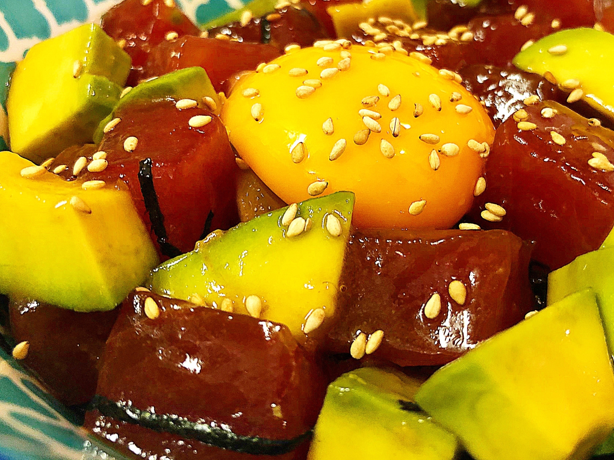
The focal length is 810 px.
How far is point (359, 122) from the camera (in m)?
0.119
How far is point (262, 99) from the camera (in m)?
0.125
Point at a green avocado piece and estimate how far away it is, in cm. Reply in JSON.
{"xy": [268, 265], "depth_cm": 10.4}
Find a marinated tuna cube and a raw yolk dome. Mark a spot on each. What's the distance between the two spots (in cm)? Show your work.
Marinated tuna cube: at (428, 293), depth ≈ 10.4 cm
Raw yolk dome: at (363, 132), depth ≈ 11.7 cm
Offset in the image plane ≈ 2.3 cm
Depth offset = 11.7 - 10.4 = 1.3 cm
Distance = sqrt(offset in the image plane^2 + depth offset^2) = sqrt(2.3^2 + 1.3^2) = 2.6 cm
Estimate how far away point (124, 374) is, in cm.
10.0
